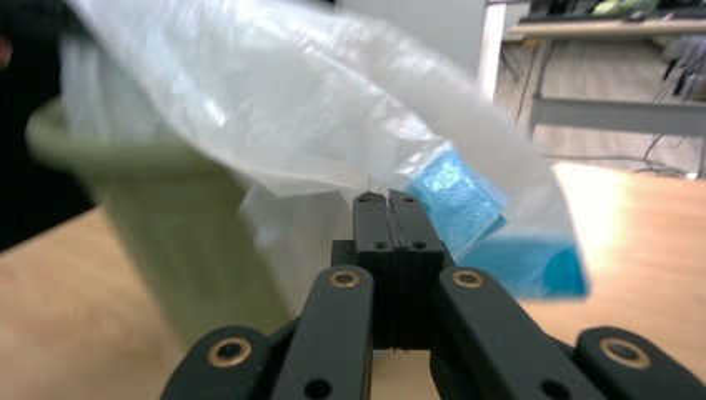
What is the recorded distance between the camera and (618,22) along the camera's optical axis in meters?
1.306

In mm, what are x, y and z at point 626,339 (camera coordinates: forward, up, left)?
(57, -22, -43)

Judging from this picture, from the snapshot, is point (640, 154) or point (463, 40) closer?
point (463, 40)

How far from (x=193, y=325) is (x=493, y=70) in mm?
2337

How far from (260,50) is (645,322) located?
344 millimetres

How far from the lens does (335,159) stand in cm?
14.2

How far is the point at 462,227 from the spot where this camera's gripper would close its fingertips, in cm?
3.6

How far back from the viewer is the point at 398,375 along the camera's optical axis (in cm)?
26.0

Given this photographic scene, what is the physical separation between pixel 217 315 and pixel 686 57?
4.370 metres

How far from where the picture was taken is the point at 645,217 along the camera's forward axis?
41.5cm

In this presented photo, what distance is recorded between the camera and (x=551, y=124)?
1753 millimetres

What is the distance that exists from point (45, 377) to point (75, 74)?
24.5 centimetres

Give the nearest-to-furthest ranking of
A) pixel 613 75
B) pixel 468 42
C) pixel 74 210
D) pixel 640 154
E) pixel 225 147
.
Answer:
1. pixel 225 147
2. pixel 74 210
3. pixel 468 42
4. pixel 640 154
5. pixel 613 75

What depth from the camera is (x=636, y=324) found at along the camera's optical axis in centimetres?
28.5

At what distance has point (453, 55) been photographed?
1.751m

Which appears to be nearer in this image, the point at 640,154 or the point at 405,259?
the point at 405,259

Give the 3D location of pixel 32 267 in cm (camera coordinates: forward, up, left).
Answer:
(39.9, -7.6, 35.4)

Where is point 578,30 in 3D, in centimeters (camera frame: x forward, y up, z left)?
(126.6, 59.4, -79.9)

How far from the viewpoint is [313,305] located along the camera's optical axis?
62mm

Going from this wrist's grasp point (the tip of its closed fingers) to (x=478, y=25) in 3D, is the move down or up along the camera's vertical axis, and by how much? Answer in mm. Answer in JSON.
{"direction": "up", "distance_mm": 804}

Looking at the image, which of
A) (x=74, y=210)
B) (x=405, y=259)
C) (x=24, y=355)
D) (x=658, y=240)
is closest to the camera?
(x=405, y=259)

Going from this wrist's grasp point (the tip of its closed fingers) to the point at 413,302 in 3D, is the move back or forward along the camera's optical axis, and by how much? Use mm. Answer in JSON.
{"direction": "back", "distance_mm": 32}

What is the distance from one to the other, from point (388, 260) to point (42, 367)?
0.345 meters

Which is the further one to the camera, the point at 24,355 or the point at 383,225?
the point at 24,355

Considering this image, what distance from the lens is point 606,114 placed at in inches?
64.57

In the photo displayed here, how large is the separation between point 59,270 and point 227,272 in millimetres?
330

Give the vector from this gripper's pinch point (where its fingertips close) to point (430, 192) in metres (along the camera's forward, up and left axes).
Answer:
(0.023, 0.009, -0.020)
